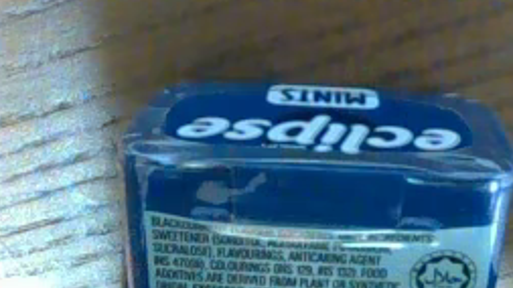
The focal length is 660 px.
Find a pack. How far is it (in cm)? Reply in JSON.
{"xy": [317, 195], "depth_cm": 6.3}
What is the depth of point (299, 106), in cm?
7.4
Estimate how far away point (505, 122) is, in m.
0.082
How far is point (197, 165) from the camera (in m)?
0.063
